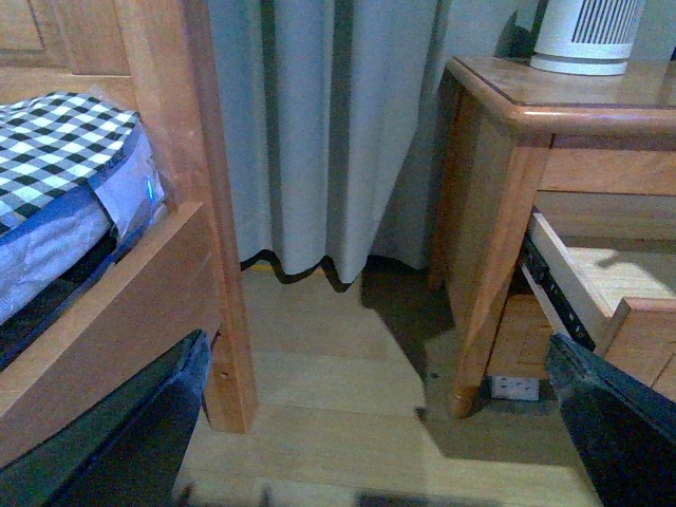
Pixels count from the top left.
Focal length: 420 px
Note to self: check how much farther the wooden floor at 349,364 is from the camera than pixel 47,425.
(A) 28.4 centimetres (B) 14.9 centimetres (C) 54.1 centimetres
(C) 54.1 centimetres
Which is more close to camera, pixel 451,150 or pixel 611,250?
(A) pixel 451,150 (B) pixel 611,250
(B) pixel 611,250
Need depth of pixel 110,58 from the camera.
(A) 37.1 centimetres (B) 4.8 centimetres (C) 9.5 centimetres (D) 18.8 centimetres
(A) 37.1 centimetres
